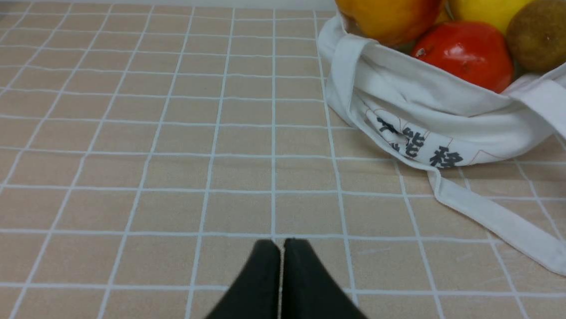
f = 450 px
From where the picture was taken, pixel x=42, y=120 is about 36.6 cm away.
The distance from the camera to pixel x=46, y=92 is 39.6 cm.
In camera coordinates, pixel x=462, y=17 has a depth of 36.1 cm.
The scene depth at pixel x=304, y=309 is 8.2 cm.
Pixel x=431, y=82 appears at a camera distance of 31.4 cm.
The range offset of pixel x=145, y=51 beyond pixel x=25, y=177 is 13.7 cm.
